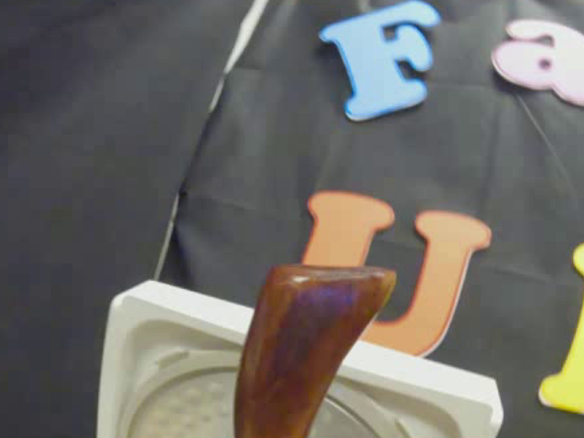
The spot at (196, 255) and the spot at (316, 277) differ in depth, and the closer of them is the spot at (316, 277).
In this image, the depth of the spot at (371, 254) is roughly 708 mm.
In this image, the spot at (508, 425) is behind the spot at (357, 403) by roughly 328 mm.
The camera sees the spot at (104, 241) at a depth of 795 mm.
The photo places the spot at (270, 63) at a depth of 999 mm.
